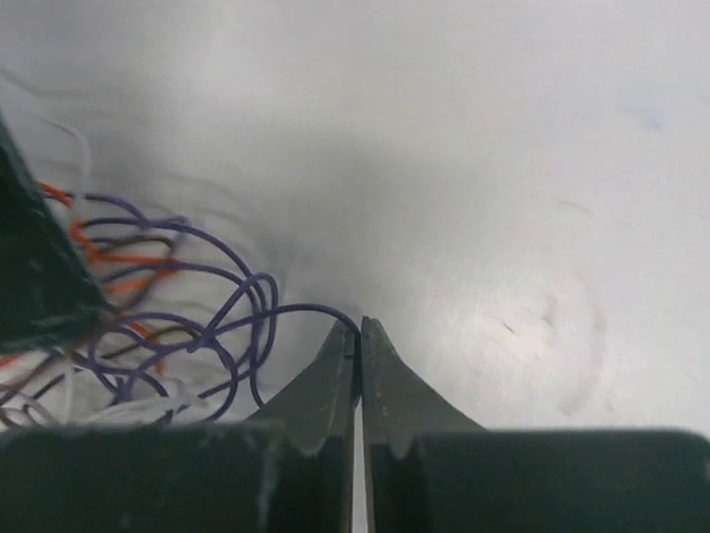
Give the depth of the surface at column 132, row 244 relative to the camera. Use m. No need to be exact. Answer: approximately 0.16 metres
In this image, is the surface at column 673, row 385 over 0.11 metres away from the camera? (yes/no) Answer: yes
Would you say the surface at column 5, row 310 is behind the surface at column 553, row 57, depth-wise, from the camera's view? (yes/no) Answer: no
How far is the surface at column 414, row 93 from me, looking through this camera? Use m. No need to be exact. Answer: approximately 0.16 metres
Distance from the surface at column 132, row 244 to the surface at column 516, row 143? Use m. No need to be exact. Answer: approximately 0.12 metres
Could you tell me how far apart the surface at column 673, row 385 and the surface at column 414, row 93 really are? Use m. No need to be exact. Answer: approximately 0.12 metres
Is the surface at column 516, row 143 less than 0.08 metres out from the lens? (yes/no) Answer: no
